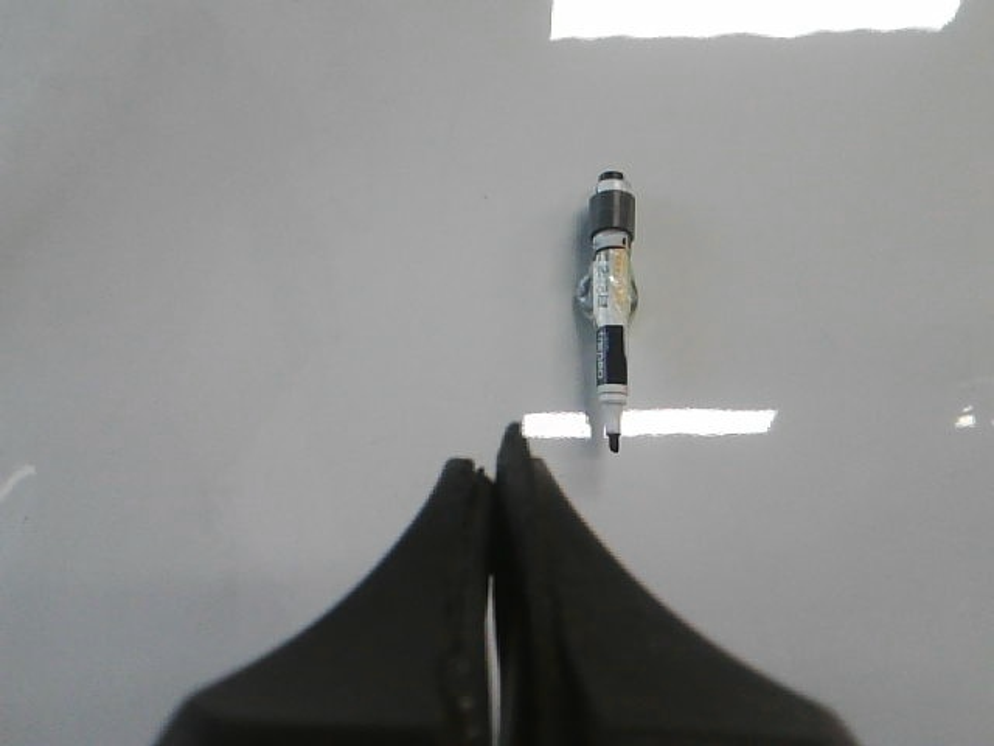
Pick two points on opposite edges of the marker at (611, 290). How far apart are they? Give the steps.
Physical span ≈ 13.7 cm
Endpoints: (611, 171), (611, 451)
Span in pixels = 451 - 171 = 280 px
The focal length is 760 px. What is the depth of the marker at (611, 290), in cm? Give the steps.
Depth = focal length × physical span / span in pixels = 760 × 13.7 / 280 = 37.2 cm
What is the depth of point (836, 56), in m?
0.414
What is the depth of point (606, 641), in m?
0.071
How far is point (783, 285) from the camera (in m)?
0.392
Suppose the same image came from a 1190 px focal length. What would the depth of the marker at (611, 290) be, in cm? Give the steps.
Depth = focal length × physical span / span in pixels = 1190 × 13.7 / 280 = 58.2 cm
